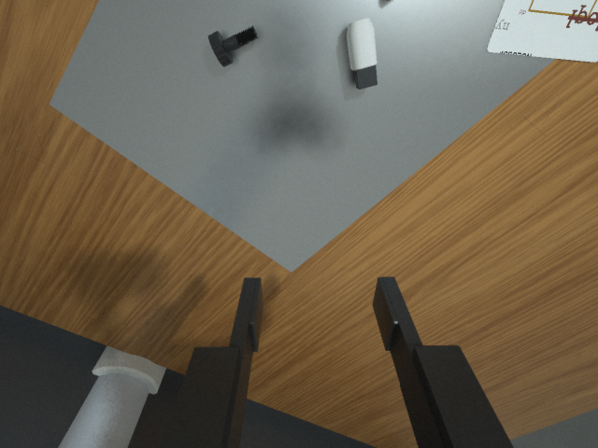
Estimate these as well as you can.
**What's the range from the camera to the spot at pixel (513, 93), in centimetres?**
21.2 centimetres

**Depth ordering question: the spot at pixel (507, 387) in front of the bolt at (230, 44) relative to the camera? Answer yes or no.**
no

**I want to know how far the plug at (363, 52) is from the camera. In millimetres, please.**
179 millimetres

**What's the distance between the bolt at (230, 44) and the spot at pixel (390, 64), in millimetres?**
111 millimetres

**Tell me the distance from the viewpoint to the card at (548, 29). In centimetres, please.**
19.0 centimetres

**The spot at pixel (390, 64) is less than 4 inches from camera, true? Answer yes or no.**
no

